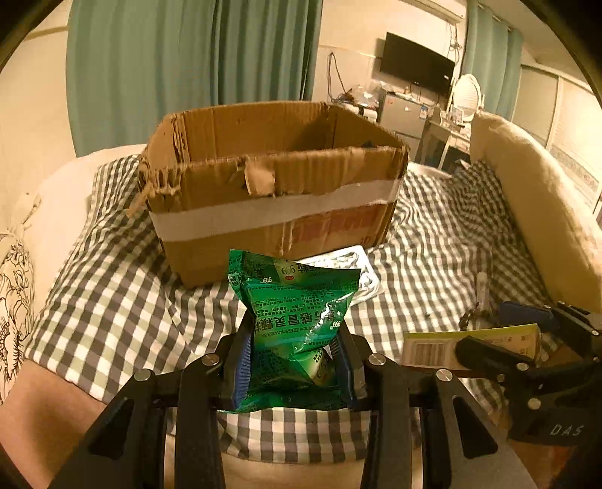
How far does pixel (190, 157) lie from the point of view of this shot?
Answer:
32.9 cm
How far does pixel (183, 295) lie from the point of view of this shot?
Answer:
22.7 cm
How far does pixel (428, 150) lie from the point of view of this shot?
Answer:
174.5 cm
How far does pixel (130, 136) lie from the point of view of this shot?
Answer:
84.0 cm
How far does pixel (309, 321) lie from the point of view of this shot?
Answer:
9.6 cm
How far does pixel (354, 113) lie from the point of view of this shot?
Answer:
29.1 cm
